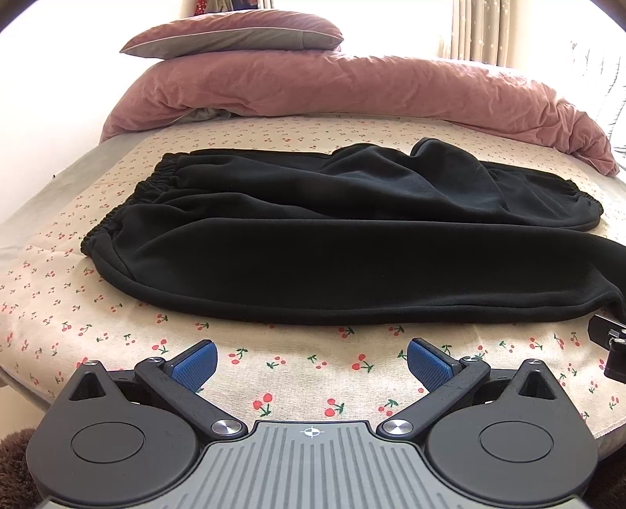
> I want to know how far point column 240, row 426 is from the camera.
6.1 centimeters
> Let me check the distance from point column 375, row 277 to point column 240, row 426.
17.9 centimeters
> From where this photo was taken, how far away is point column 117, row 180?
42.8 centimeters
> Has point column 358, row 177 got more than 80 centimeters of space between it and the camera?
no
> Identify whichever of point column 473, row 287 and point column 150, row 208 lies farther from the camera.
point column 150, row 208
